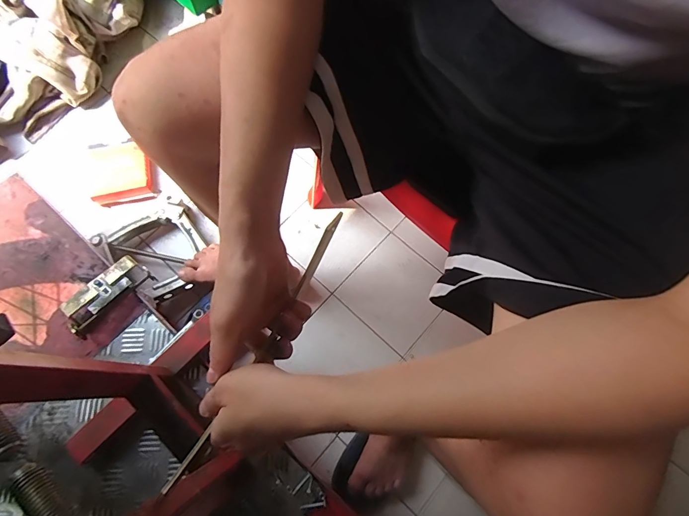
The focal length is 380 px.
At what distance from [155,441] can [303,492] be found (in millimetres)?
227

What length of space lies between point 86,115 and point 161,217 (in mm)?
380

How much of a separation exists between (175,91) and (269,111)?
0.10 m

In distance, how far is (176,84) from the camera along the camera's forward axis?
0.34 meters

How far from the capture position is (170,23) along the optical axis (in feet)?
3.38

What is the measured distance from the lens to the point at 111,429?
0.53m

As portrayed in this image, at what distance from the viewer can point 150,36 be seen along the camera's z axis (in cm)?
100.8

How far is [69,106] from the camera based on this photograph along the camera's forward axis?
0.94m

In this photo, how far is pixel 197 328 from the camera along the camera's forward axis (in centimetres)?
58.2

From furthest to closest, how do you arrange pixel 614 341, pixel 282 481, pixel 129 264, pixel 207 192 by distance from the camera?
pixel 129 264
pixel 282 481
pixel 207 192
pixel 614 341

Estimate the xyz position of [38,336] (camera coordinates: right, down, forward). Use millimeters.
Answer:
(-488, 125, 605)

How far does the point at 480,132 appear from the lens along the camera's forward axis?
374mm

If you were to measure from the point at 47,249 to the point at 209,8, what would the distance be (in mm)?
666

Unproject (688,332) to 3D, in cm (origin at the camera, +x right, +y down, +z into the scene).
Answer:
(18.1, 3.9, 19.9)

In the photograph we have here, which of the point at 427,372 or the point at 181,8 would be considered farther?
the point at 181,8

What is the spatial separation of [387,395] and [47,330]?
2.035 feet

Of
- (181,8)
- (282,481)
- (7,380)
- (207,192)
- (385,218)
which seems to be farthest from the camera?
(181,8)

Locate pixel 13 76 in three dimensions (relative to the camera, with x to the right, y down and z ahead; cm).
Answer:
(-78.7, -43.3, 90.2)

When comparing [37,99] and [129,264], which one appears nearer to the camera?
[129,264]

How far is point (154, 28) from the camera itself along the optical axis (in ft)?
3.32

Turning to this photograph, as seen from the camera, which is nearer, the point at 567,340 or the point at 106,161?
the point at 567,340

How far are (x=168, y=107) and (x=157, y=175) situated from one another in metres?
0.60

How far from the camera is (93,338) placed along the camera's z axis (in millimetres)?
596
